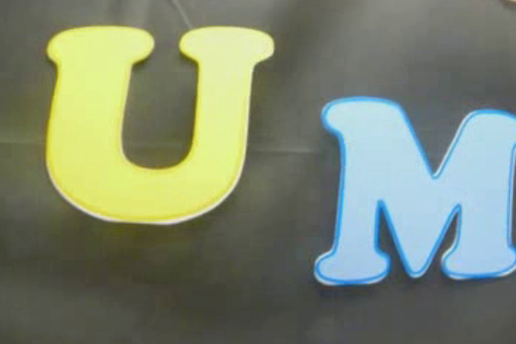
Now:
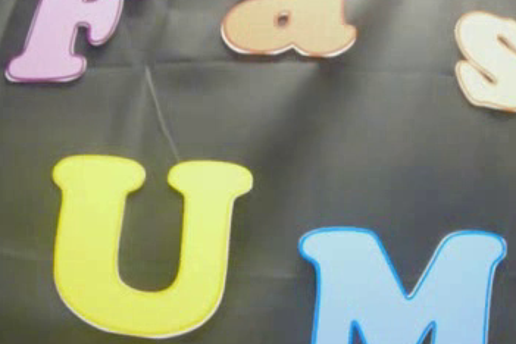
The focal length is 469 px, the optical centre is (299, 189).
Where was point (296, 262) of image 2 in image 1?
[318, 135]
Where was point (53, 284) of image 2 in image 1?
[45, 169]
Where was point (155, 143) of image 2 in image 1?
[163, 14]
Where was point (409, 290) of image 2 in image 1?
[434, 168]
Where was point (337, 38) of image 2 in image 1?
out of view
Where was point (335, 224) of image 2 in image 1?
[359, 94]
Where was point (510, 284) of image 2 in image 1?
out of view
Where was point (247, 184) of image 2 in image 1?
[268, 49]
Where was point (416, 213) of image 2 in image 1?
[439, 91]
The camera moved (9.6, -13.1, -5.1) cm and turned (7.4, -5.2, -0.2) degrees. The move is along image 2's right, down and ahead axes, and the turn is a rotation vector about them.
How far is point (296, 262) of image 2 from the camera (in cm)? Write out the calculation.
In image 1: (318, 135)
Lens distortion: too large to triangulate
Depth: about 74.9 cm
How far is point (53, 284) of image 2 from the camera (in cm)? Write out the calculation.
In image 1: (45, 169)
Lens distortion: too large to triangulate
Depth: about 70.4 cm
